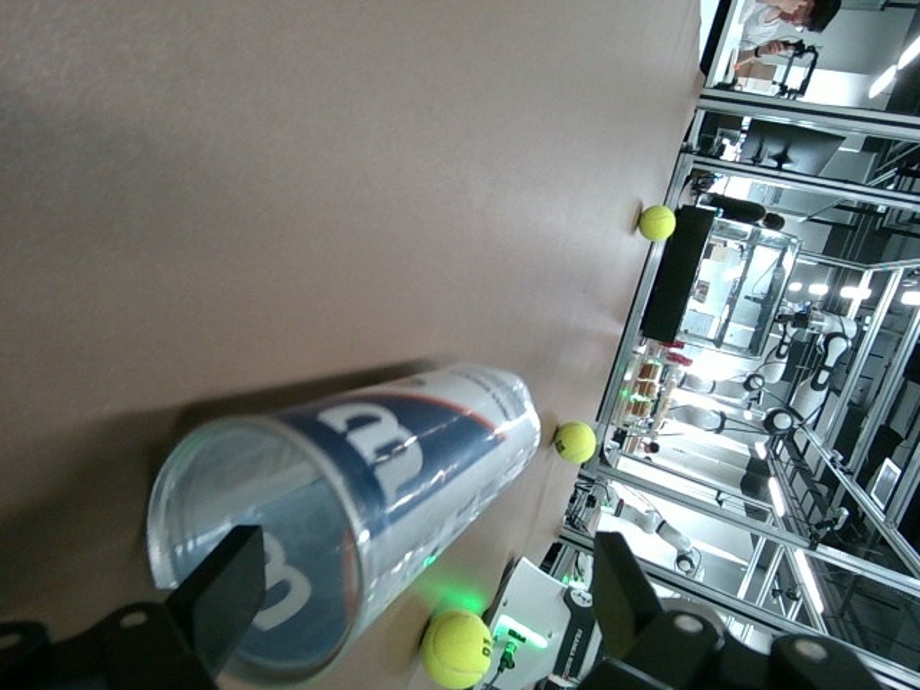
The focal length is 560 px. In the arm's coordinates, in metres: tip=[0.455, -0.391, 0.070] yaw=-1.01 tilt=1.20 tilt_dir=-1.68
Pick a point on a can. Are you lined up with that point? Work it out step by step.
Can: pixel (345, 503)
Going straight down, the gripper lands at: (339, 520)
Offset right in the picture ≈ -0.005 m
Offset up in the picture ≈ 0.021 m
Picture right, in the arm's axes = (cos(yaw), sin(yaw)) = (cos(-1.01), sin(-1.01)) = (0.532, -0.847)
Picture up, in the arm's axes = (-sin(yaw), cos(yaw)) = (0.847, 0.532)
Move = offset right × picture right + offset up × picture up = -0.005 × (0.532, -0.847) + 0.021 × (0.847, 0.532) = (0.015, 0.015) m
Target = tip + move = (0.455, -0.391) + (0.015, 0.015) = (0.470, -0.376) m
Length of the move = √(0.015² + 0.015²) = 0.021 m
Lined up (within 0.02 m)? 0.021 ≥ 0.02, so no
